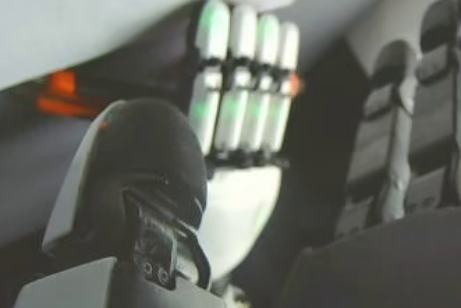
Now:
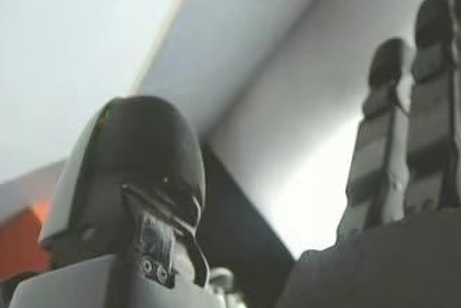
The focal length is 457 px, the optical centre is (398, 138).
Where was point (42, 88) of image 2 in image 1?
out of view
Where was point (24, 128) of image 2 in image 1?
out of view
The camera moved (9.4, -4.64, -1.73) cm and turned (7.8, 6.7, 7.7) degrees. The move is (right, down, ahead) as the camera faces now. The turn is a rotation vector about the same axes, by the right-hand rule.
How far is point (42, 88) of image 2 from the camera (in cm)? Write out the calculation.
In image 1: out of view, so can't triangulate
Estimated depth ≈ 24.1 cm
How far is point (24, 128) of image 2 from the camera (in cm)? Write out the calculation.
In image 1: out of view, so can't triangulate
Estimated depth ≈ 25.9 cm
